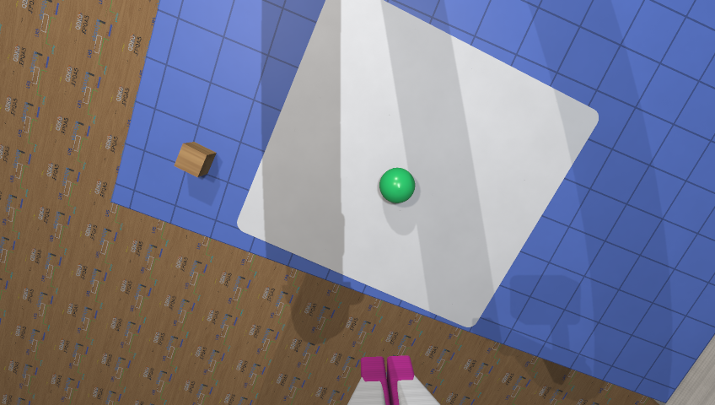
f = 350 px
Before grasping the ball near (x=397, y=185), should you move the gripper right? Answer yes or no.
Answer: yes
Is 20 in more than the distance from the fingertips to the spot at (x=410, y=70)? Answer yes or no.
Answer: yes
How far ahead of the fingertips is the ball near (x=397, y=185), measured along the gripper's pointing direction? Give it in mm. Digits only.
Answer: 280
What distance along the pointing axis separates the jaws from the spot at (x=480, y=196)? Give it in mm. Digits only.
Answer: 321
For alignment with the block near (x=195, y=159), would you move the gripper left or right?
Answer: left
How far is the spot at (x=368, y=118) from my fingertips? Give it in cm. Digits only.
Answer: 33.7
